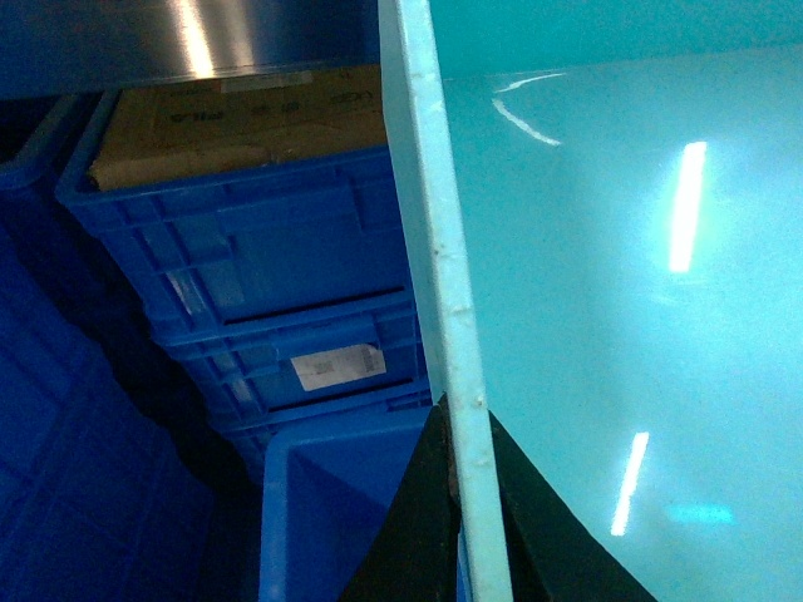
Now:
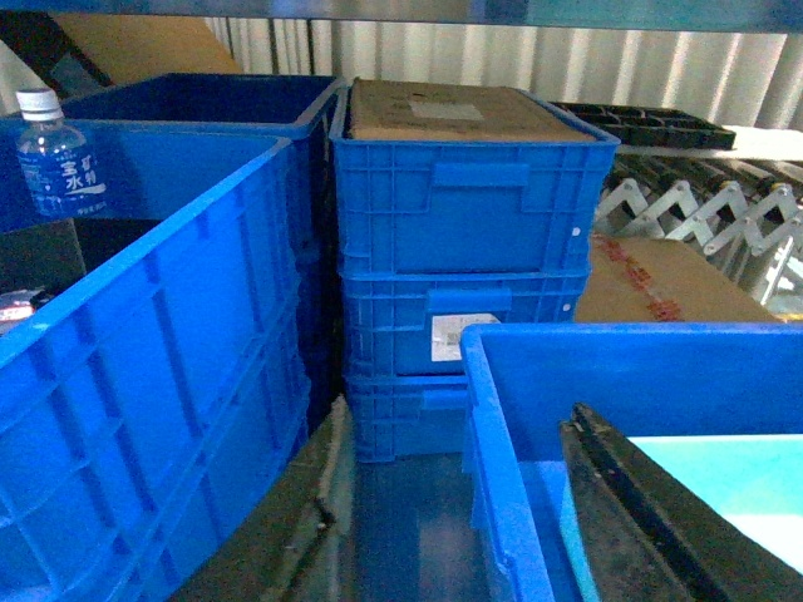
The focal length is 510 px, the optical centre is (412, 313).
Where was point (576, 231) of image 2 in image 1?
hidden
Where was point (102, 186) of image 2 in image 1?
out of view
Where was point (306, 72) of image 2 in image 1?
out of view
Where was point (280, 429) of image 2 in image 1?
[123, 529]
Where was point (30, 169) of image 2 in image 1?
out of view
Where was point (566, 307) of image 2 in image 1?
hidden
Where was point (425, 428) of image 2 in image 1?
hidden
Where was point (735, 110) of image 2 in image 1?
out of view
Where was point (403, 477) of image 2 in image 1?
hidden
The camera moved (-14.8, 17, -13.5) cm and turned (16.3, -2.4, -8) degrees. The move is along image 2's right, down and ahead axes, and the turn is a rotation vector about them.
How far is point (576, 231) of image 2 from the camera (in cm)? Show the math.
Match in image 1: hidden, so can't triangulate
Depth ≈ 60.6 cm
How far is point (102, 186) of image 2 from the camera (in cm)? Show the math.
Match in image 1: out of view, so can't triangulate
Depth ≈ 51.6 cm
